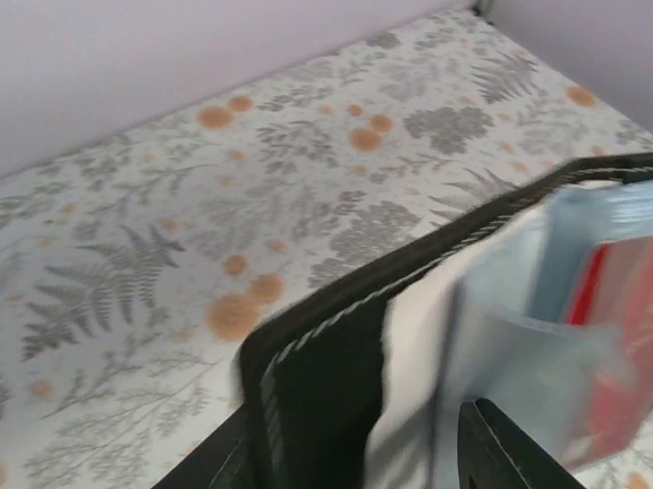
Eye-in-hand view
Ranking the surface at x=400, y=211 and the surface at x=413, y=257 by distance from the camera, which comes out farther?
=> the surface at x=400, y=211
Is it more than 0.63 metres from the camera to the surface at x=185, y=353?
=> no
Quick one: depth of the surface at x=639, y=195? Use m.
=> 0.100 metres
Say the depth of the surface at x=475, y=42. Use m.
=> 0.762 metres
